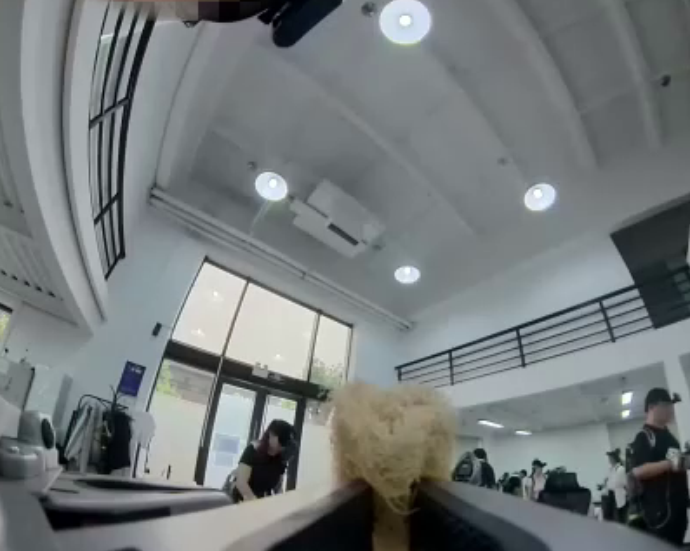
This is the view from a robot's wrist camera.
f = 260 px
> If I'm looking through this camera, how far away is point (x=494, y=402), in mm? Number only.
3506
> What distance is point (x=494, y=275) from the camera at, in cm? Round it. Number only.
466
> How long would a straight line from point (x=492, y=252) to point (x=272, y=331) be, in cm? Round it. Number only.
459
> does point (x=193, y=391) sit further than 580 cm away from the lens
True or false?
false
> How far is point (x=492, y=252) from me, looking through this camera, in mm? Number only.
4912
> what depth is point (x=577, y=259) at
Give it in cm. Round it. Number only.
361
